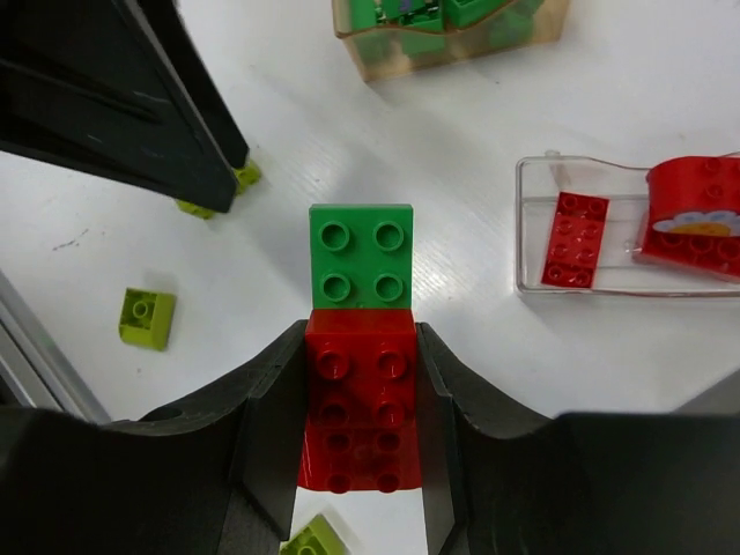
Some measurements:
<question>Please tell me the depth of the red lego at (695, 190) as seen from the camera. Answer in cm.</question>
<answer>24 cm</answer>
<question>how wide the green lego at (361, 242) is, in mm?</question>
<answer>30 mm</answer>
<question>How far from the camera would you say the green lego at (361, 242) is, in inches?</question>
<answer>5 in</answer>
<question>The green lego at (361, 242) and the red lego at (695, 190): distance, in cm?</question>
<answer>21 cm</answer>
